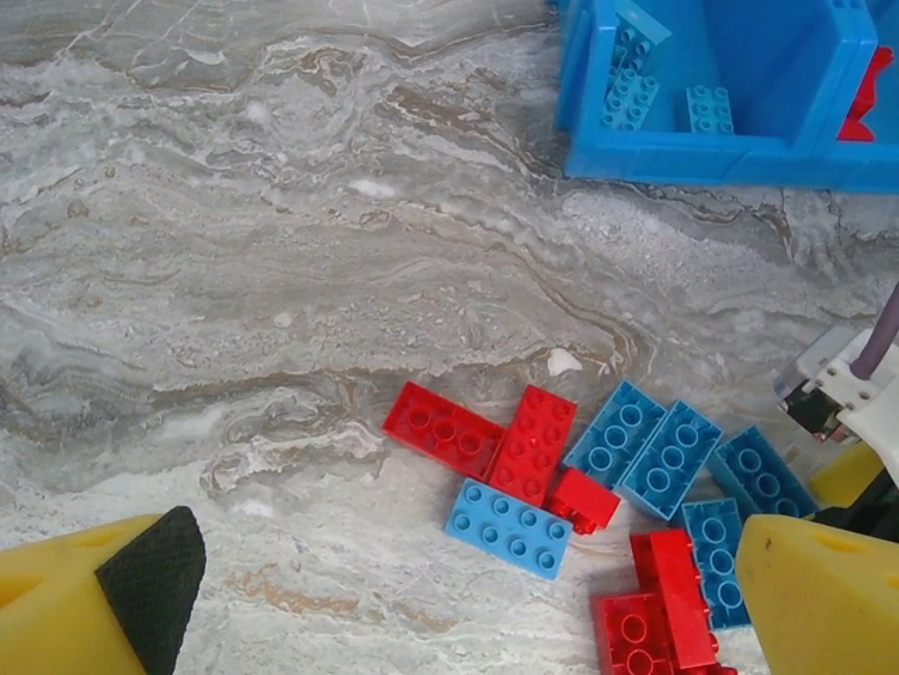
Suppose the light blue lego @ <747, 467> and the blue brick @ <495, 521> swapped spots. In the image, which side of the blue brick @ <495, 521> would the light blue lego @ <747, 467> then be on: left or right?
Answer:
Left.
If a laser pointer's dot moved from the light blue lego @ <747, 467> to the red lego @ <579, 499> on a screen displaying this picture, would it travel left or right?
Answer:
Left.
